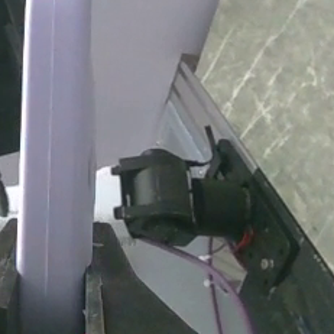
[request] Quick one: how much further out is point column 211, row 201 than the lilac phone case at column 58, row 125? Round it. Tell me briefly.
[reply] by 56 centimetres
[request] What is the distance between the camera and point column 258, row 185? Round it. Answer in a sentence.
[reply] Its depth is about 69 centimetres.
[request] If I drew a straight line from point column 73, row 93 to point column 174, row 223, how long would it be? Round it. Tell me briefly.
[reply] approx 52 centimetres
